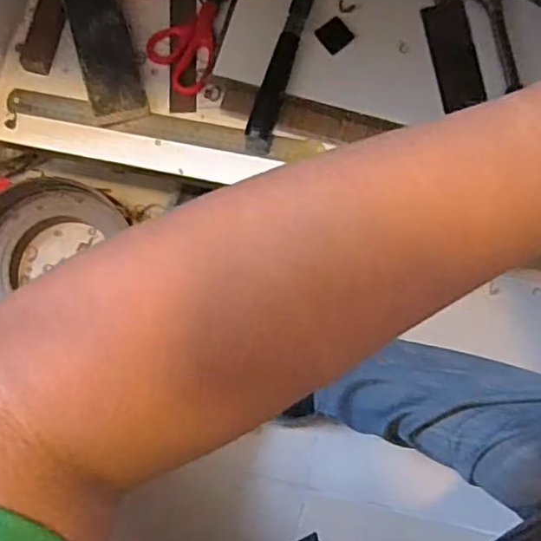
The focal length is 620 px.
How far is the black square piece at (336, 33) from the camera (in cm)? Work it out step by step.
Endpoints: (324, 23), (345, 48)
True span ≈ 3.2 cm
Span in pixels = √((345 - 324)² + (48 - 23)²) = 33 px
Distance from the camera = focal length × true span / span in pixels = 620 × 3.2 / 33 = 60.1 cm
